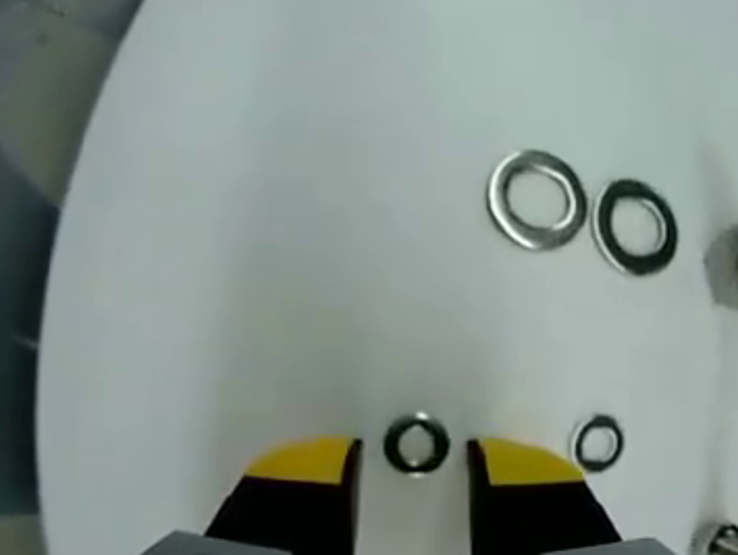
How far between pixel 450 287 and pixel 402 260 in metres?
0.02

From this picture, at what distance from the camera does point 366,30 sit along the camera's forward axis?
16.1 centimetres

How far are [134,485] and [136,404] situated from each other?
0.099 feet

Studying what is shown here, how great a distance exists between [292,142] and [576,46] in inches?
4.92

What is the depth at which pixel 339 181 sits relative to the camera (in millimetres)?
146

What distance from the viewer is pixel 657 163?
0.455ft

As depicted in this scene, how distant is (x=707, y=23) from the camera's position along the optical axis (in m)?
0.15

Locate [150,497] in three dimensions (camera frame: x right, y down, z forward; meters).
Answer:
(-0.077, 0.078, 0.127)

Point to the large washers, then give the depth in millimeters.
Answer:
(539,196), 139 millimeters

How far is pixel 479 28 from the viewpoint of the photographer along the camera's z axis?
158mm

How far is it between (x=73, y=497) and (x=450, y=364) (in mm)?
153

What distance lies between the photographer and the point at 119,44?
0.19 metres

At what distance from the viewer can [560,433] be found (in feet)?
0.40

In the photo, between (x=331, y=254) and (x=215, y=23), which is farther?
(x=215, y=23)

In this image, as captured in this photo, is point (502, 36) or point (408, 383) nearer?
point (408, 383)

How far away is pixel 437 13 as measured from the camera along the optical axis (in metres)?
0.16

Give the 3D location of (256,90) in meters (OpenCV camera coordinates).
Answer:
(-0.045, -0.072, 0.158)

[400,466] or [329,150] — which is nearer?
[400,466]
